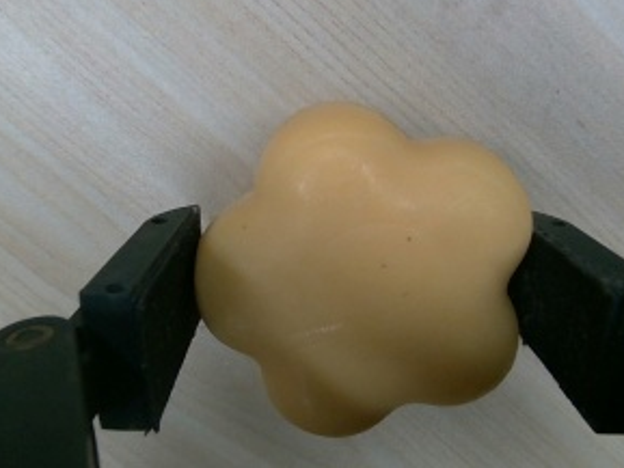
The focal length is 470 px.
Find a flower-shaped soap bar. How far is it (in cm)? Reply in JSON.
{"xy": [359, 257], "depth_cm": 6.9}
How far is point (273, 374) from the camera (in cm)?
7.7
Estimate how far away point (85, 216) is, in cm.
12.6
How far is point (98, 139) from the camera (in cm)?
12.2
